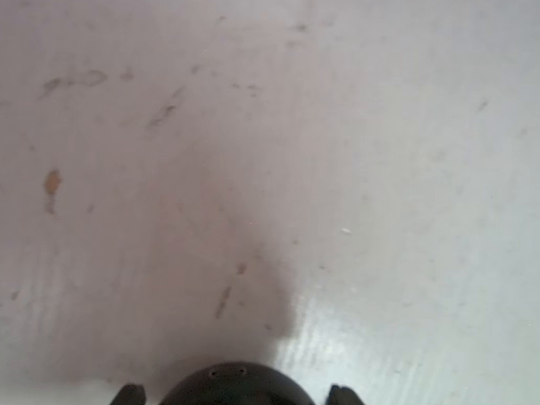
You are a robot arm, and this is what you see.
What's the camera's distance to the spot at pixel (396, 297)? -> 12.0 centimetres.
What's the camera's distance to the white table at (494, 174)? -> 11.9 centimetres.
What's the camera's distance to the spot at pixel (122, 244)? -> 9.5 centimetres.
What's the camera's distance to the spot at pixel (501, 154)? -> 11.8 centimetres.
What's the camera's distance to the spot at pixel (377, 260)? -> 11.5 centimetres.
